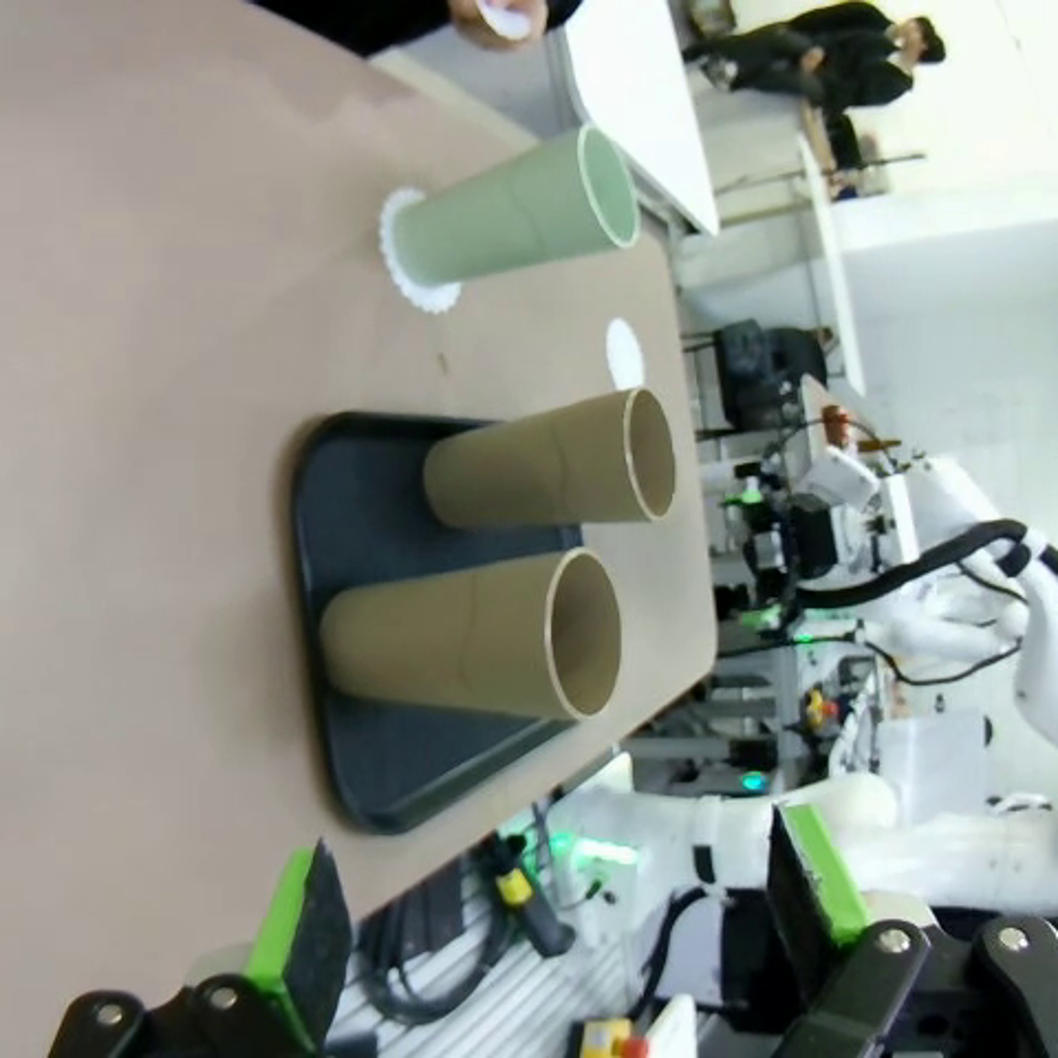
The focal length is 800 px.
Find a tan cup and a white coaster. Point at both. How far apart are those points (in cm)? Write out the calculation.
Tan cup: pixel (516, 638), depth ≈ 36.5 cm
White coaster: pixel (433, 298), depth ≈ 57.8 cm
Gap across the image ≈ 23.3 cm
Depth gap = 57.8 − 36.5 = 21.3 cm
Distance = √(gap across the image² + depth gap²) = √(23.3² + 21.3²) = 31.6 cm
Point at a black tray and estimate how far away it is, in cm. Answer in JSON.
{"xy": [404, 761], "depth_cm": 50.5}
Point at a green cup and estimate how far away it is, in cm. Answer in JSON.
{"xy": [560, 199], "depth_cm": 46.6}
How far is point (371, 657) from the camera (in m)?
0.42
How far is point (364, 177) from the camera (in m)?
0.52
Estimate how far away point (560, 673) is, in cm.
43.6
